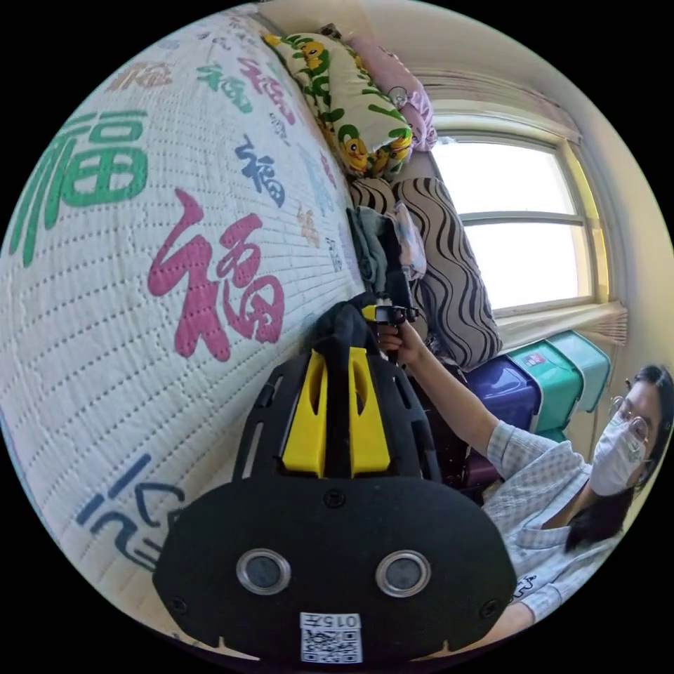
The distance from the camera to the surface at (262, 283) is 137 mm.
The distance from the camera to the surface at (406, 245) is 544 mm.
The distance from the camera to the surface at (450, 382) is 378 mm.
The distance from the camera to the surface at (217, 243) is 98 mm.
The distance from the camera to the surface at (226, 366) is 100 mm.
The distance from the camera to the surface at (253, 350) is 122 mm.
